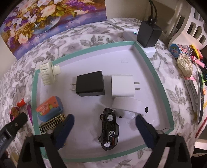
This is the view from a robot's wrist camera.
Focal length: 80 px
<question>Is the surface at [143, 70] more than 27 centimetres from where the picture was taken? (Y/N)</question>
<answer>N</answer>
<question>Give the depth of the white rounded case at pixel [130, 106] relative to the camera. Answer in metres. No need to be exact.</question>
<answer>0.11 metres</answer>
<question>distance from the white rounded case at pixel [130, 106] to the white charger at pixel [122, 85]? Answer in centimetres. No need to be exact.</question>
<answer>4 centimetres</answer>
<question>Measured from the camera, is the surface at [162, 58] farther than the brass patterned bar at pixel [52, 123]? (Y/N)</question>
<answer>Y</answer>
